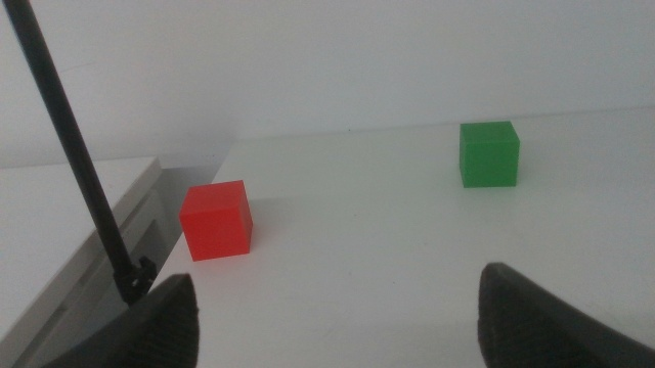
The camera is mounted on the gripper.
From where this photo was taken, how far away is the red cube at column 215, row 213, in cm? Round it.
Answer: 40cm.
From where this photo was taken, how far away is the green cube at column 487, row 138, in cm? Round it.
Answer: 46cm.
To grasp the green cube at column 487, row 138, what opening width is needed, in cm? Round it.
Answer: 5cm.
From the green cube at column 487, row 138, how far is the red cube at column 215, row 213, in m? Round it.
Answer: 0.27m.
